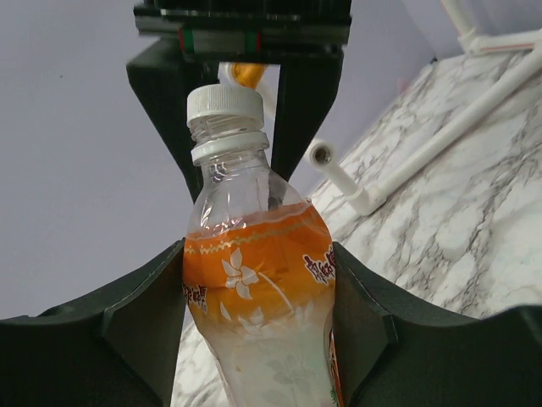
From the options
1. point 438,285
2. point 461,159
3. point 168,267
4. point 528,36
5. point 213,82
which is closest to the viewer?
point 168,267

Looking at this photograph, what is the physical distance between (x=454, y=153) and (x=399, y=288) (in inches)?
18.85

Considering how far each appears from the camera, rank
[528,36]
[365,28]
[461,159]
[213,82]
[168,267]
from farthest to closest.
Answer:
1. [365,28]
2. [528,36]
3. [461,159]
4. [213,82]
5. [168,267]

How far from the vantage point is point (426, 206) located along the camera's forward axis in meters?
0.46

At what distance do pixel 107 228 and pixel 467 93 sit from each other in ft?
2.33

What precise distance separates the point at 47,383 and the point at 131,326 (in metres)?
0.03

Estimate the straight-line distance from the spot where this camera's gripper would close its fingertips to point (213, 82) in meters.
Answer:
0.08

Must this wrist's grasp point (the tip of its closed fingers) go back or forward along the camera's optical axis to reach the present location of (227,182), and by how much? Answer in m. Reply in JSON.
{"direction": "back", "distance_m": 0.033}

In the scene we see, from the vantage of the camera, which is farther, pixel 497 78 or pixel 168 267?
pixel 497 78

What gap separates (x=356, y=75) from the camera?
74.6cm

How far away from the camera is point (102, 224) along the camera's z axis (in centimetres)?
63.9

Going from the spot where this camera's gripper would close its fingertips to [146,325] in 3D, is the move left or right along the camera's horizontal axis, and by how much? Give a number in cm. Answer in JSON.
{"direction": "left", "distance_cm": 3.0}

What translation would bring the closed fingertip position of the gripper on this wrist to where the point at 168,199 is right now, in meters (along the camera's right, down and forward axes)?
(-0.205, -0.035, 0.521)

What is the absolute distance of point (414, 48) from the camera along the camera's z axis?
77.7 centimetres

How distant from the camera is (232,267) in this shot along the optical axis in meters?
0.10

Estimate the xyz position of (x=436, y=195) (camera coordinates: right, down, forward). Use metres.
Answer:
(0.227, -0.017, 0.461)

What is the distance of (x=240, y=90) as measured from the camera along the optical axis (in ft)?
0.38

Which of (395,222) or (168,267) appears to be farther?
(395,222)

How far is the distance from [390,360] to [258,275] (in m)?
0.05

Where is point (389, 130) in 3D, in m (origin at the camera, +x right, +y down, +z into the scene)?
(0.242, -0.163, 0.695)

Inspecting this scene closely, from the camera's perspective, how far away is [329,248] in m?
0.12

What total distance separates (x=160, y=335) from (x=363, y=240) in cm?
43.6

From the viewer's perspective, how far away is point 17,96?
0.55 m

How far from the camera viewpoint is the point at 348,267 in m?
0.11

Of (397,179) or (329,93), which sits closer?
(329,93)

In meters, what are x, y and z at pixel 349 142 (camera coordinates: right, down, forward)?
(0.177, -0.152, 0.778)

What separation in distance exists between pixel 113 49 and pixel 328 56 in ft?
1.96
